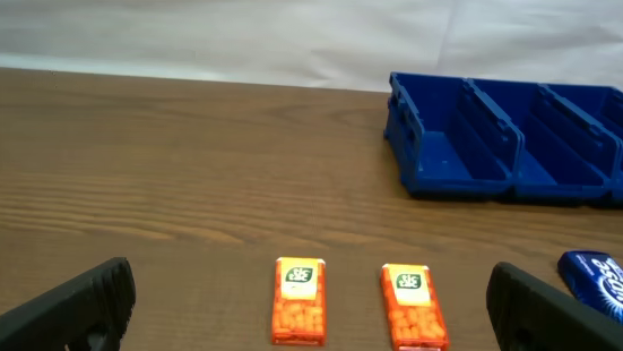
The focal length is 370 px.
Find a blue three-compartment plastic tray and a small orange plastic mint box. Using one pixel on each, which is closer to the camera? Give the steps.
Blue three-compartment plastic tray: pixel (522, 140), depth: about 34.8 cm
Small orange plastic mint box: pixel (300, 301), depth: about 25.9 cm
Comparison: 25.9 < 34.8
Answer: small orange plastic mint box
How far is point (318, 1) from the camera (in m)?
0.536
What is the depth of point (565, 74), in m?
0.587
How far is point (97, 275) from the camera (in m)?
0.086
